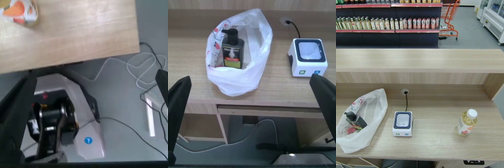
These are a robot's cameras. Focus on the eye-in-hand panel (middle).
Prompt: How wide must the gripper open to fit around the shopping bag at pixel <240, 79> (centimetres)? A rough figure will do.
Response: 19 centimetres

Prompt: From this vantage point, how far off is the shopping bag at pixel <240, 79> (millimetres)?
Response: 404 millimetres

